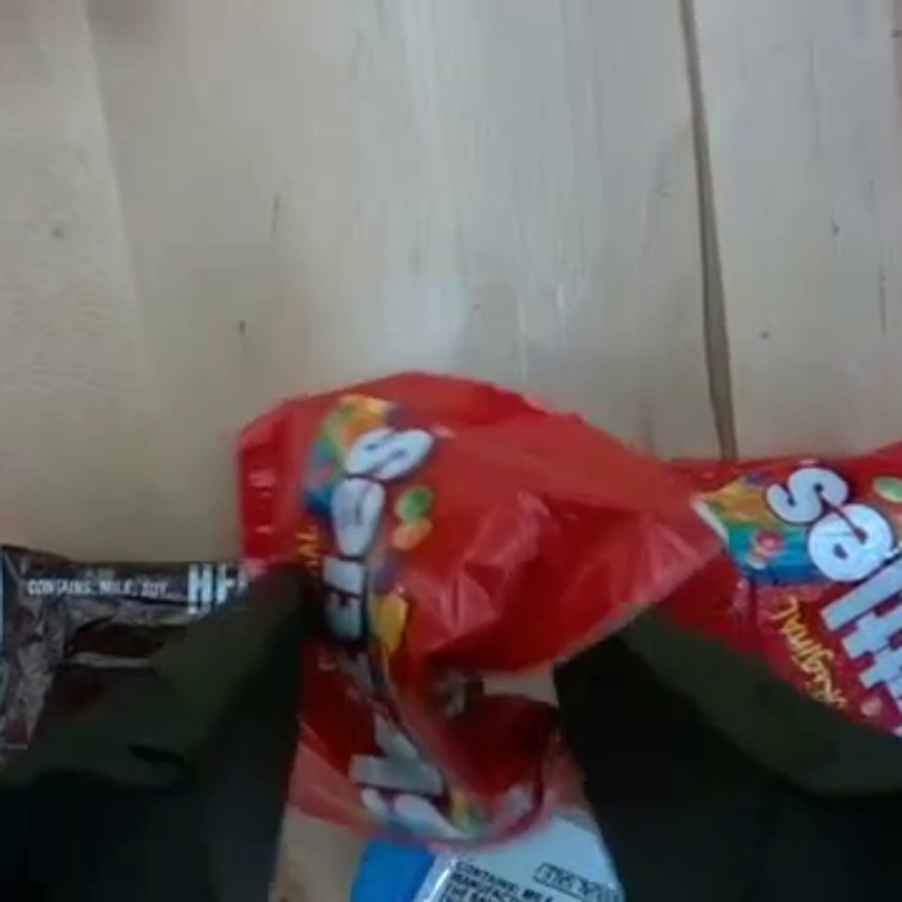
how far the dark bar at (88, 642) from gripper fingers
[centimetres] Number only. 4.8
